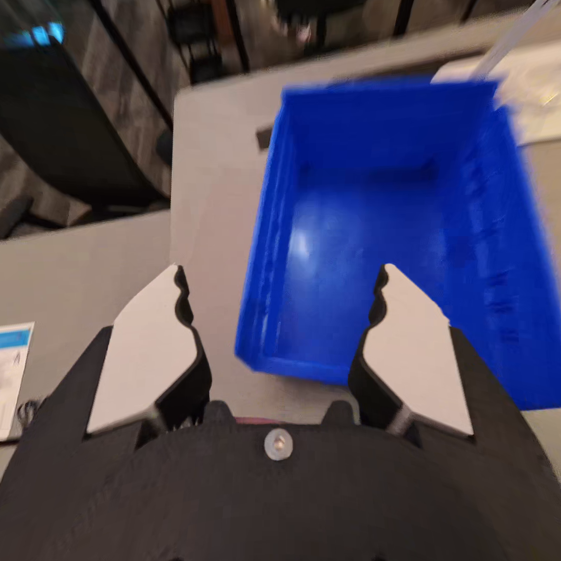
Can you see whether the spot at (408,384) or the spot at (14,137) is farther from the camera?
The spot at (14,137) is deeper.
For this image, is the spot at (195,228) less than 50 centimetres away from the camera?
Yes.
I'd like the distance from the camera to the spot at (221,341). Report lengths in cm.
Estimated at 27.7 centimetres.
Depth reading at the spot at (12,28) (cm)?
251.3 centimetres or so.
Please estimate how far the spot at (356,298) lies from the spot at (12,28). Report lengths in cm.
The distance is about 459.2 centimetres.
